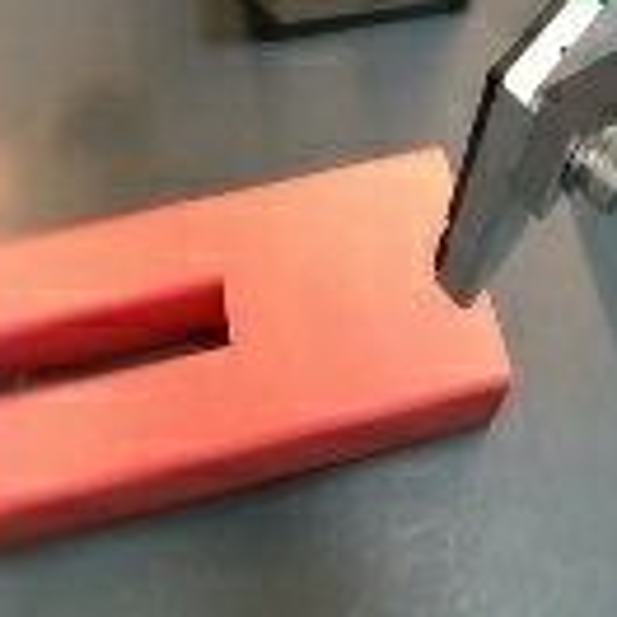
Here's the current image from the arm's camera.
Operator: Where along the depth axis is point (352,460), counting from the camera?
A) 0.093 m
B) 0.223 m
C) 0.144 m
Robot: B
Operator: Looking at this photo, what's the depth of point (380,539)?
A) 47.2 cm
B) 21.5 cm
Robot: B
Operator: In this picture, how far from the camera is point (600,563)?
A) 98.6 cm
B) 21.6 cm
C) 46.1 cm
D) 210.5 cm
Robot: B
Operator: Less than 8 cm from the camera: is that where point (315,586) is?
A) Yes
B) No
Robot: B
